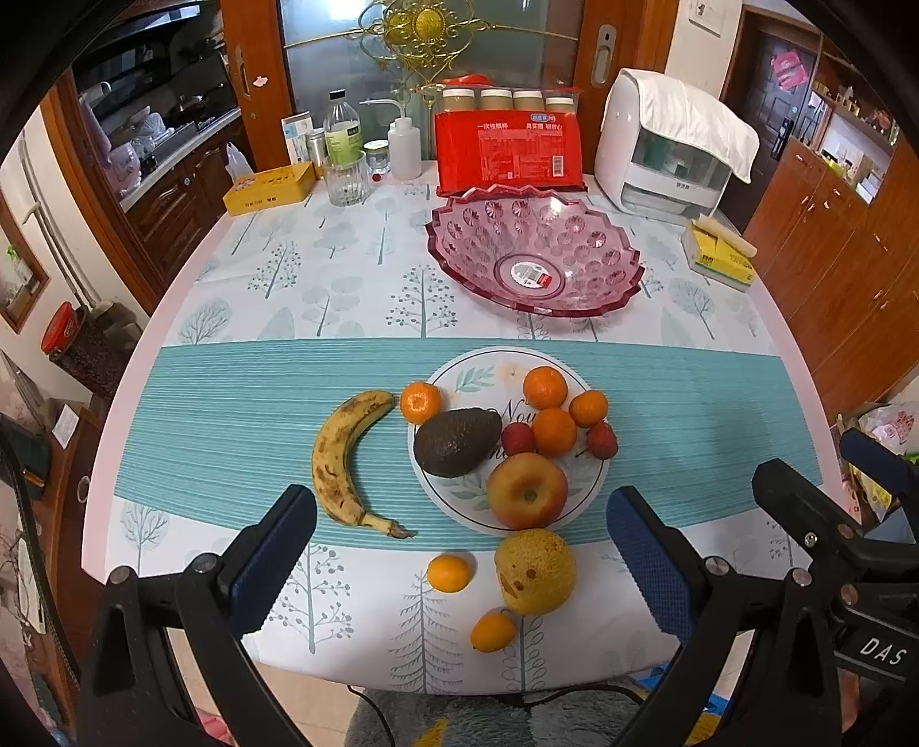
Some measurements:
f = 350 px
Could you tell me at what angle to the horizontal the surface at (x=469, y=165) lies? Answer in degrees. 70
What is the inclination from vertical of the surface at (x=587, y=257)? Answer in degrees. 52
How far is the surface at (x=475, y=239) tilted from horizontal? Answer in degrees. 39
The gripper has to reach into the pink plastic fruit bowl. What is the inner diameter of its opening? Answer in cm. 25.8
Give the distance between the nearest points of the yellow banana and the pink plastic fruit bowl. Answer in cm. 13.8
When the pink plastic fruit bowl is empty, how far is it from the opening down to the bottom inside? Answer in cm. 6.7
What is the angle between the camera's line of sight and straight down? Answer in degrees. 33
